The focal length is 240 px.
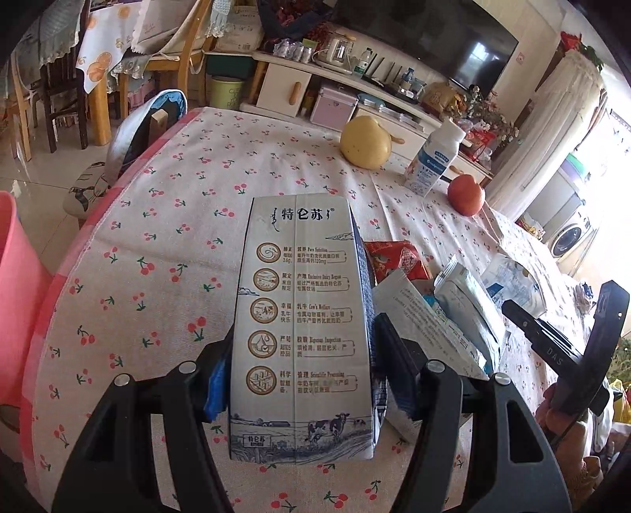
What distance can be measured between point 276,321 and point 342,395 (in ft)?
0.127

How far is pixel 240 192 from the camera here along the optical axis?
236 mm

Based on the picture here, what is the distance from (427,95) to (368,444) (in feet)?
6.026

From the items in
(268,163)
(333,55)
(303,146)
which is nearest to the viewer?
(268,163)

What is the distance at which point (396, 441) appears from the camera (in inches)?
5.26

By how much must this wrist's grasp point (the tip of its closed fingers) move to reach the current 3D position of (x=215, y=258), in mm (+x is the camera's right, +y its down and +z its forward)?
(-76, -34, 51)

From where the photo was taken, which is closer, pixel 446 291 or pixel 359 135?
pixel 446 291

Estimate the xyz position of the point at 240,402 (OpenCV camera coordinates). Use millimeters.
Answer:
(-26, 53, 75)

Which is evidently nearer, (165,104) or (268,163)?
(268,163)

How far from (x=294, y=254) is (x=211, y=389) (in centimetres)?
6.7

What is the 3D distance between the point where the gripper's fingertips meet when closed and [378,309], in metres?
0.071

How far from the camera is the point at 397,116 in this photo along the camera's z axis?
4.001ft

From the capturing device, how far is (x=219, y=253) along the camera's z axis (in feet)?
0.605

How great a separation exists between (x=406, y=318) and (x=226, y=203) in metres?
0.190

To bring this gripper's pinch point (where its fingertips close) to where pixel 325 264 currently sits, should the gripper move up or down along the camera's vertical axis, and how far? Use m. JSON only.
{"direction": "up", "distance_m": 0.032}

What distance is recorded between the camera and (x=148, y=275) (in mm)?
153

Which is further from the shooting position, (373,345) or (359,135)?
(359,135)

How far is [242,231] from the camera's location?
206 millimetres

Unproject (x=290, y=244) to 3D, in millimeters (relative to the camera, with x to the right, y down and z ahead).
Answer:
(-10, -6, 113)

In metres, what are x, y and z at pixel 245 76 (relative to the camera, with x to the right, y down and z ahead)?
(-0.380, -1.046, 1.070)

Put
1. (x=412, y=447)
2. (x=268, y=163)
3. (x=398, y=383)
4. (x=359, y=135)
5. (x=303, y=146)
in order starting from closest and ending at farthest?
(x=398, y=383)
(x=412, y=447)
(x=268, y=163)
(x=359, y=135)
(x=303, y=146)

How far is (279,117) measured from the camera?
122.1cm

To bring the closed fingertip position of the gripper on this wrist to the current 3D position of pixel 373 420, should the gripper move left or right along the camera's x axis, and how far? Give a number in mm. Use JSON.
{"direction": "right", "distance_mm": 23}

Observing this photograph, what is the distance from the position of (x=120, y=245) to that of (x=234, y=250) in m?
0.103

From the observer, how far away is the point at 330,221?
121 mm

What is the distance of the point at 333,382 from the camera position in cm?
8.1

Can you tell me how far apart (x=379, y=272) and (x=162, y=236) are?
0.193 metres
